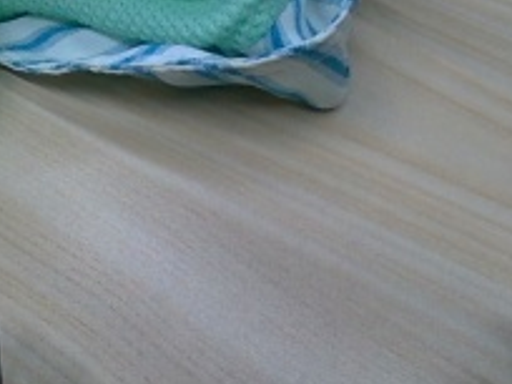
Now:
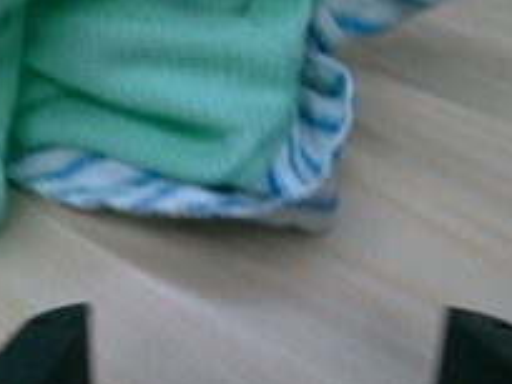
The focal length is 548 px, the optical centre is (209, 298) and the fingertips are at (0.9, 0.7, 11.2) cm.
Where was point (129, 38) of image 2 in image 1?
out of view
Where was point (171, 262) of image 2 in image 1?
[159, 141]
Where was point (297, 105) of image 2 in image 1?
out of view
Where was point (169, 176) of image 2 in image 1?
[155, 41]
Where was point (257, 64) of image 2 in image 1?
out of view
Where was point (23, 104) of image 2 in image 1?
out of view
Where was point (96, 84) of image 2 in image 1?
out of view
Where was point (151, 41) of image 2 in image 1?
out of view
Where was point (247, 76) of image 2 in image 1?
out of view
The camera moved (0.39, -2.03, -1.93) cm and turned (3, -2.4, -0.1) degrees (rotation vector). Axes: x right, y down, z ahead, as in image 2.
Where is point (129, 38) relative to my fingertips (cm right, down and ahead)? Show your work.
In image 1: out of view, so can't triangulate
Depth by eye: about 15.2 cm
Right of the camera = (x - centre x) * depth / focal length = (129 - 209) * 15.2 / 548 = -2.2 cm
Down from the camera = (y - centre y) * depth / focal length = (38 - 298) * 15.2 / 548 = -7.2 cm
From the fingertips = (right, down, depth) - fingertips = (-2.2, -7.2, 15.2) - (0.9, 0.7, 11.2) = (-3.1, -7.9, 4.0) cm
Between the fingers? no
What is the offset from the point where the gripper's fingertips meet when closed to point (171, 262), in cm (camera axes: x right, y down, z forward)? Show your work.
In image 1: (159, 141)
Lens distortion: small
Without the rotation = (159, 141) rotated by (-3, 2.4, 0.1) degrees = (183, 172)
Parallax in y = 172 - 262 = -90 px
Pixels from centre = 172 - 298 = -126 px
Depth = (focal length * move down - pixels from centre * move ahead) / parallax = (548 * (-2.03) - (-126) * (-1.93)) / (-90) = (-1112.44 - 243.18) / (-90) = -1355.62 / (-90) = 15.1 cm
Right of the camera = (x - centre x) * depth / focal length = (171 - 209) * 15.1 / 548 = -1.0 cm
Down from the camera = (y - centre y) * depth / focal length = (262 - 298) * 15.1 / 548 = -1.0 cm
From the fingertips = (right, down, depth) - fingertips = (-1.0, -1.0, 15.1) - (0.9, 0.7, 11.2) = (-1.9, -1.7, 3.9) cm
Between the fingers? no
